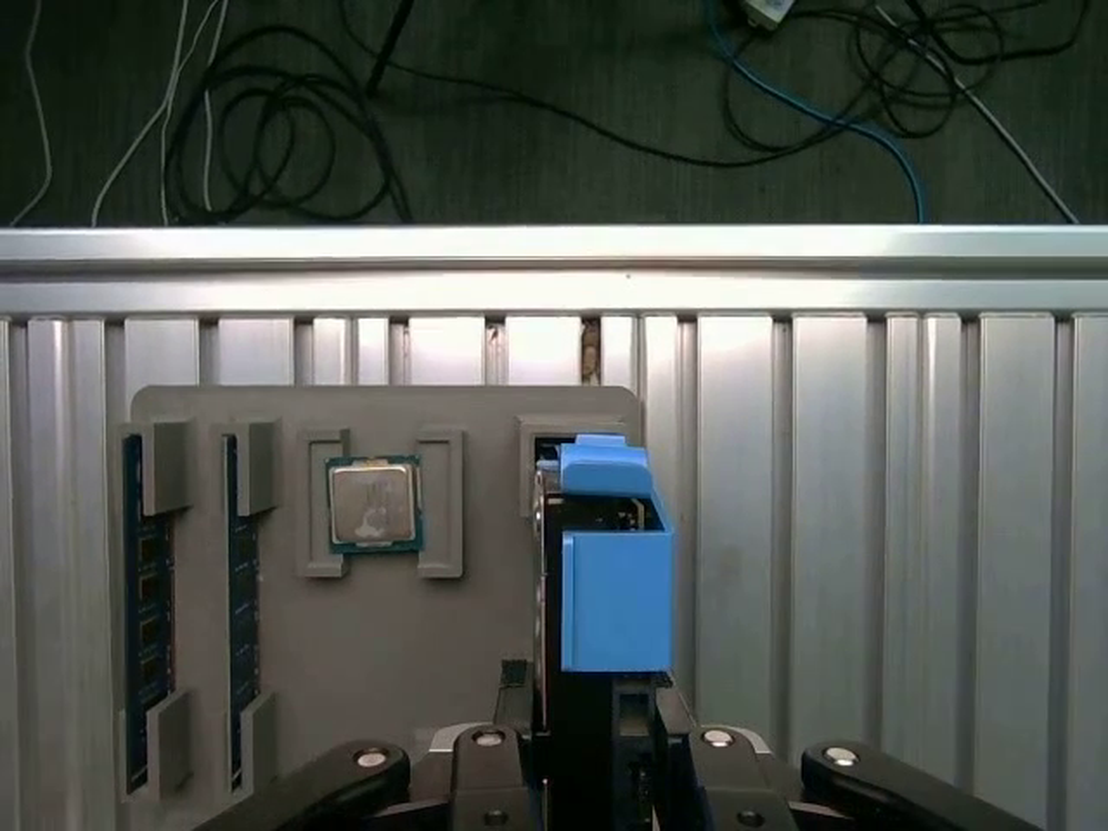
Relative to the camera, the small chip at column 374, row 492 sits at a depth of 26.5 cm.
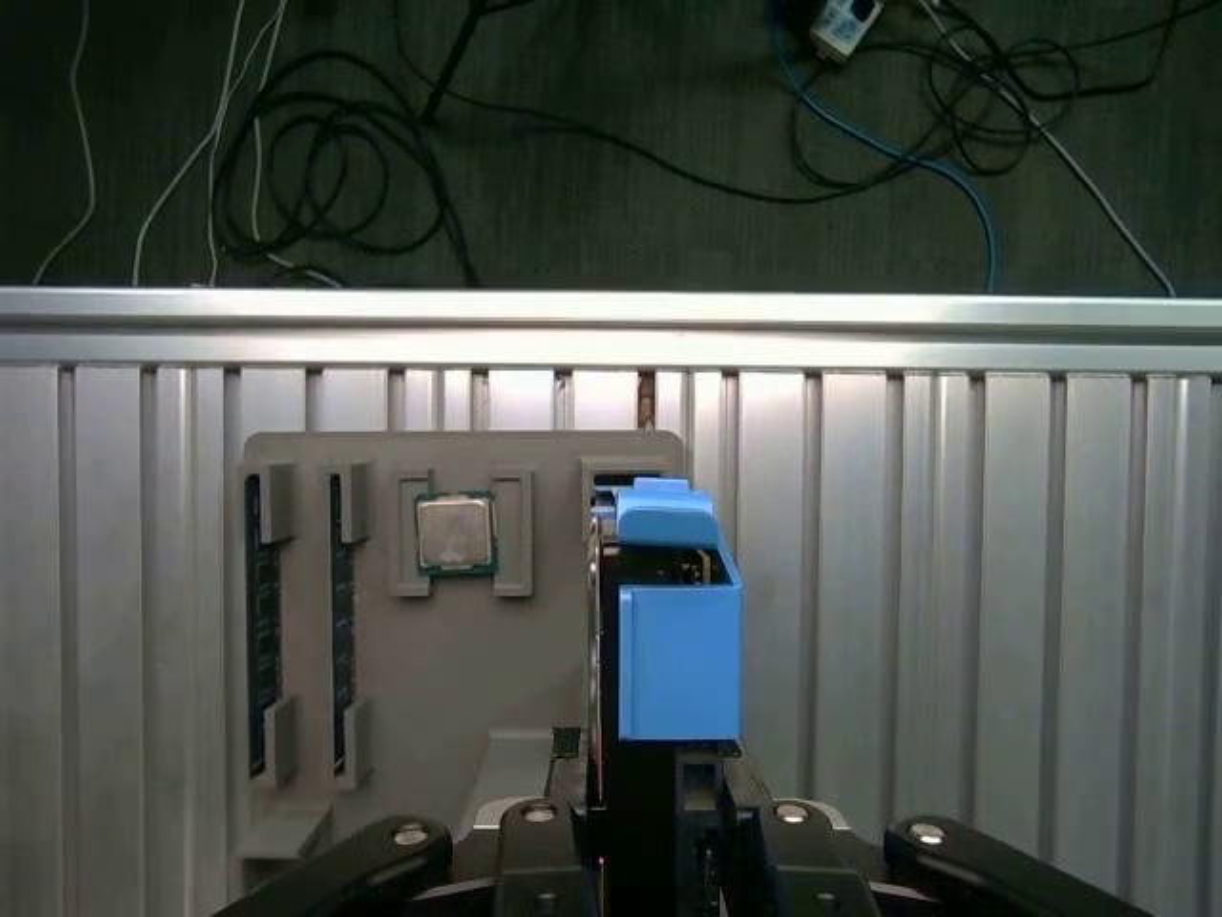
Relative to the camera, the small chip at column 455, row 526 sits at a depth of 34.3 cm.
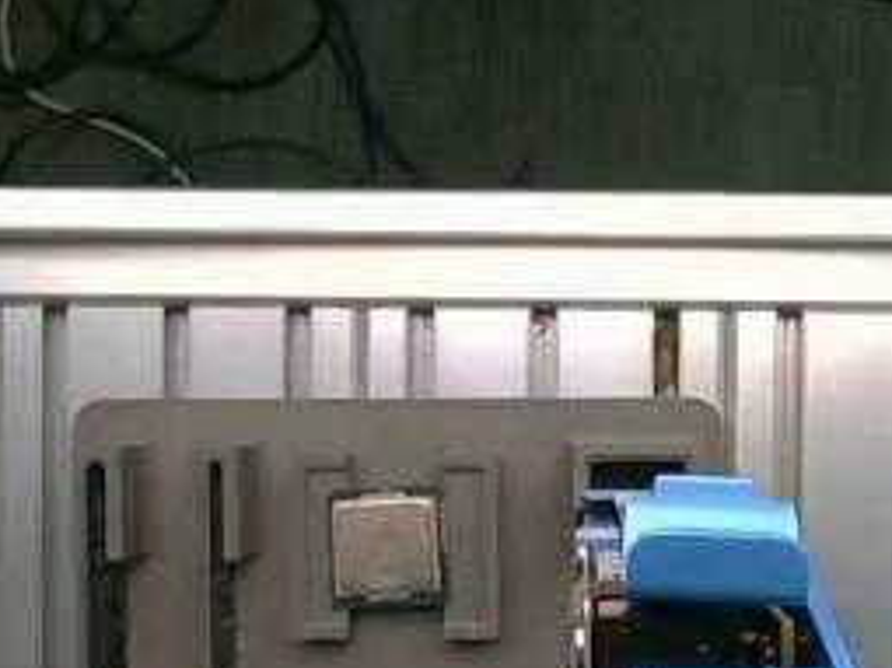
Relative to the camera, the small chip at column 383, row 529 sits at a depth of 43.1 cm.
